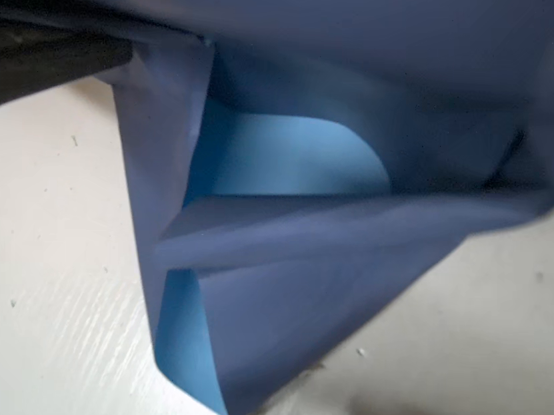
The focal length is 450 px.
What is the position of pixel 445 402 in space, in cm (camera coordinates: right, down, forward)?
(3.6, 4.0, 10.3)

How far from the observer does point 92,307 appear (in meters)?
0.148

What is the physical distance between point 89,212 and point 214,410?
0.263 ft

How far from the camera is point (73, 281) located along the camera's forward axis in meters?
0.154

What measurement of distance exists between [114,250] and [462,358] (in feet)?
0.355

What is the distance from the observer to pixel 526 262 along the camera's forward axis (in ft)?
0.335

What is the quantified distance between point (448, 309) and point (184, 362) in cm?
7.2

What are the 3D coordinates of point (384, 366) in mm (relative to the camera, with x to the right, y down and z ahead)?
(25, 35, 109)

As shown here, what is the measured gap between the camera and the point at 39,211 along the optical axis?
16.9 centimetres

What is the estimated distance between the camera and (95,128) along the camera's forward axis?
6.47 inches

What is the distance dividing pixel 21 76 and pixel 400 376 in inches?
4.16

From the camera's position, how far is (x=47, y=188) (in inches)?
6.66

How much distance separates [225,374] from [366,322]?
0.122ft

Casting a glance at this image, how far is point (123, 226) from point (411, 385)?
99mm

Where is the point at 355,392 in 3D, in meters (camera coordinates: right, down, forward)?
(0.018, 0.042, 0.111)

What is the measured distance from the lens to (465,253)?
0.107m

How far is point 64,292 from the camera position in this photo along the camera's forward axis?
0.509 feet

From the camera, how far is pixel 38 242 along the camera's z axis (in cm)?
16.6
